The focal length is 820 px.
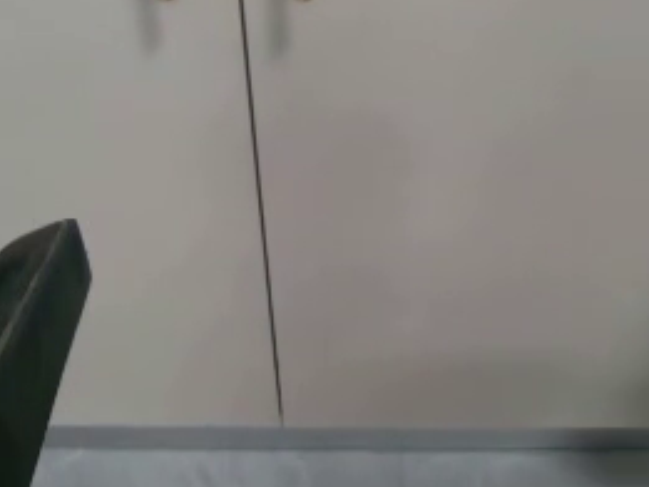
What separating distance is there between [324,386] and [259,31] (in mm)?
358

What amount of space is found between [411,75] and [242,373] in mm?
336

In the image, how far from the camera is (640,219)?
0.621 metres

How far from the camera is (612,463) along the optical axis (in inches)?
34.16

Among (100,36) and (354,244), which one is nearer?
(100,36)

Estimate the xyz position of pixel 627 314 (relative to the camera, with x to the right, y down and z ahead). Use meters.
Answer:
(0.257, 0.061, 0.688)

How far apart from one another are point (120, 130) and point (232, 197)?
0.095m

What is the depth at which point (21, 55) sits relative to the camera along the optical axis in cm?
54.2

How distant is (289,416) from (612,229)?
0.354 meters

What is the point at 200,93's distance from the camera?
557mm

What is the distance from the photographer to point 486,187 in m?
0.605

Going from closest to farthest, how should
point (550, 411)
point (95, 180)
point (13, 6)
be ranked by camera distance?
point (13, 6) < point (95, 180) < point (550, 411)

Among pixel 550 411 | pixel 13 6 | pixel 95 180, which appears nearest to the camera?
pixel 13 6

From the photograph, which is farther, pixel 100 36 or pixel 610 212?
pixel 610 212

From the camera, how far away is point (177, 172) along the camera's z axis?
601mm

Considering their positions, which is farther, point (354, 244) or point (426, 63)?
point (354, 244)

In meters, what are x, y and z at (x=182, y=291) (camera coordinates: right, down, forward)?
(-0.121, 0.041, 0.681)

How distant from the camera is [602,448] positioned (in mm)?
878

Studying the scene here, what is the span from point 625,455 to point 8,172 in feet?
2.253

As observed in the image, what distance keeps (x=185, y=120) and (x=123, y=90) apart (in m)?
0.046

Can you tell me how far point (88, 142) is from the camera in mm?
586

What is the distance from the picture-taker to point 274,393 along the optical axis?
0.767 metres

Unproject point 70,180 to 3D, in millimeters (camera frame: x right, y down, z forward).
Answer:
(-191, -47, 608)
